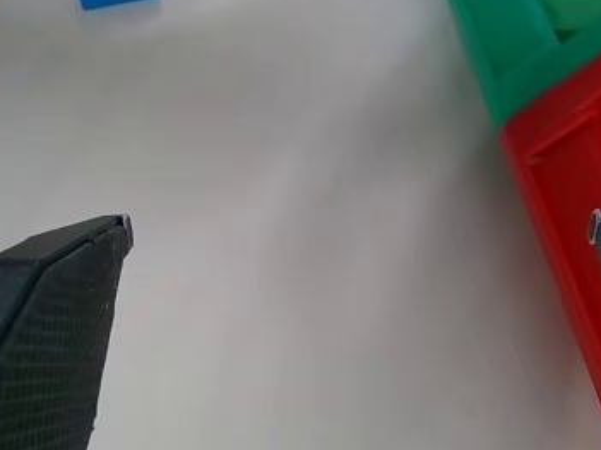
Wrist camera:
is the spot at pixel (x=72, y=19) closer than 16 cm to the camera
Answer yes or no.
No

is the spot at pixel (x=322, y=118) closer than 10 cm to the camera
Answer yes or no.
No

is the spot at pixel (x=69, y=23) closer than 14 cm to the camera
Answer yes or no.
No

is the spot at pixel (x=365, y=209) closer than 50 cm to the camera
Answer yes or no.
Yes

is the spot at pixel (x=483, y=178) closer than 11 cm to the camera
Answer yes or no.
No

